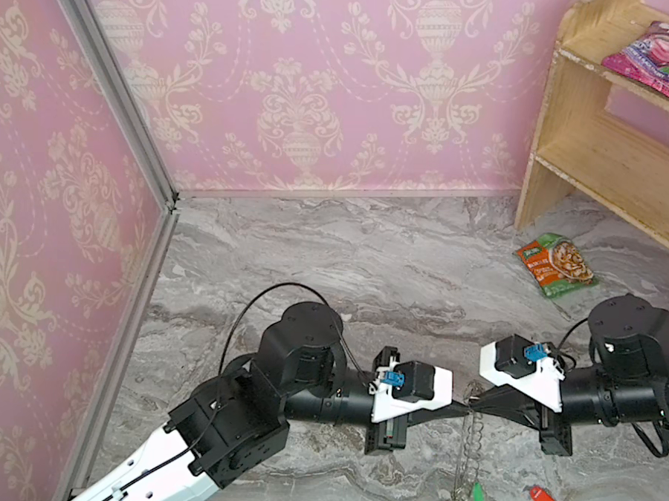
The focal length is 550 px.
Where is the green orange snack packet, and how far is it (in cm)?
(554, 263), 109.5 cm
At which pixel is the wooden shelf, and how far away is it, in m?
(656, 125), 1.080 m
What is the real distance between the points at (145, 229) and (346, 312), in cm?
49.7
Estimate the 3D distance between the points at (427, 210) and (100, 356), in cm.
70.0
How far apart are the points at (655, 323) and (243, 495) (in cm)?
65.7
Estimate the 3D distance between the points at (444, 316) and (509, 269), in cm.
17.7
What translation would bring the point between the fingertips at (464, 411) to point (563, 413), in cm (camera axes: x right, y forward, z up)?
9.1, -4.7, 1.2
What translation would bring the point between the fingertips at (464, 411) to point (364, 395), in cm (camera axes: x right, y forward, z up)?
-10.3, -5.0, 3.0
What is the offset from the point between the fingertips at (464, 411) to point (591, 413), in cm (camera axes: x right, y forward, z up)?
11.5, -5.9, 1.6
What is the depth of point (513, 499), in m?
0.824
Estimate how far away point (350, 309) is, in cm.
104.3
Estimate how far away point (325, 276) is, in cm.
109.5
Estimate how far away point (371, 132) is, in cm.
114.8
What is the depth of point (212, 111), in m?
1.107
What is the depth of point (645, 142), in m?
1.030
